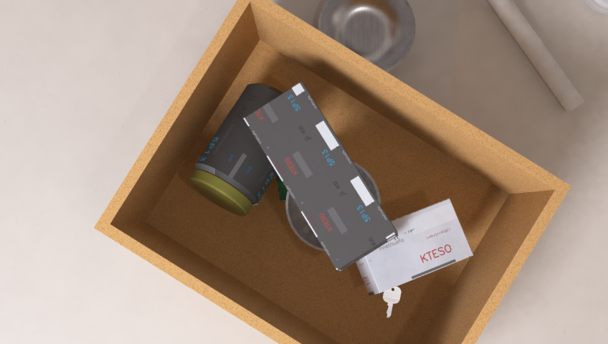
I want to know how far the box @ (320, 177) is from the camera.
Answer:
The camera is 98.7 cm from the box @ (320, 177).
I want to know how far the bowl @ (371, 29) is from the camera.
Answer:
The camera is 119.5 cm from the bowl @ (371, 29).
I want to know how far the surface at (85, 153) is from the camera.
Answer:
The camera is 119.3 cm from the surface at (85, 153).
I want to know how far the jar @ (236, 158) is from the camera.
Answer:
The camera is 107.0 cm from the jar @ (236, 158).
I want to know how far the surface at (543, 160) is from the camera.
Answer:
The camera is 119.2 cm from the surface at (543, 160).
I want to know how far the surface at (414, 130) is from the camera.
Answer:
The camera is 115.7 cm from the surface at (414, 130).
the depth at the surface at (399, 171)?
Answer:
It's 118.9 cm away.
